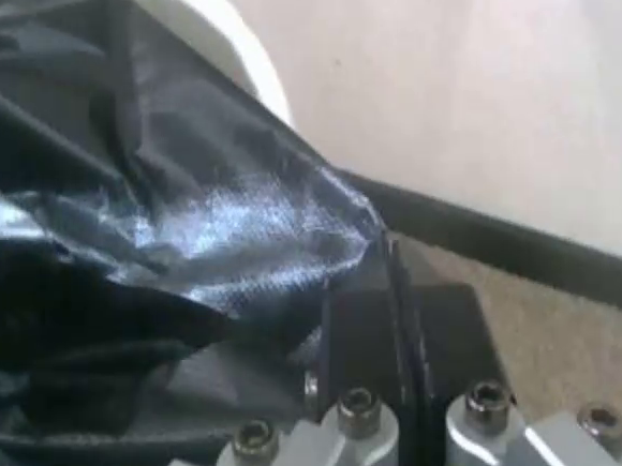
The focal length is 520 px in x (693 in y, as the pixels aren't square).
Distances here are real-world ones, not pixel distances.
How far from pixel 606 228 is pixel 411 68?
245 millimetres

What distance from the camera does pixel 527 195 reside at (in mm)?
546

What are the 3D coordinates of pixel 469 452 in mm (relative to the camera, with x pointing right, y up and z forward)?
(28, -29, 88)

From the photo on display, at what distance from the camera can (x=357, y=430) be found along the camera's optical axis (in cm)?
9.1

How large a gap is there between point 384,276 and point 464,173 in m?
0.460

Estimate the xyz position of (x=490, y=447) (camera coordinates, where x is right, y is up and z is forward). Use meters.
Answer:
(0.031, -0.028, 0.088)

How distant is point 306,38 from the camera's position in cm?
54.1

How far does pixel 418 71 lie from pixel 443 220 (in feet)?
0.520

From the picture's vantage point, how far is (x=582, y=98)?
1.495ft

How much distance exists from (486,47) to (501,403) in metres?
0.422

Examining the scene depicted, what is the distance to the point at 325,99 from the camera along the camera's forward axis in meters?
0.580

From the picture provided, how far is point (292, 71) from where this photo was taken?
22.61 inches

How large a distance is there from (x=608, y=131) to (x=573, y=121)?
0.104 ft

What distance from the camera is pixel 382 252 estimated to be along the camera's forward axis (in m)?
0.137

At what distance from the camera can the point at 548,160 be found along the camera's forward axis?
509mm

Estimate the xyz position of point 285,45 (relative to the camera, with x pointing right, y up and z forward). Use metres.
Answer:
(-0.025, 0.147, 0.558)

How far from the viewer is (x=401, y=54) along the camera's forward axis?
0.505 meters
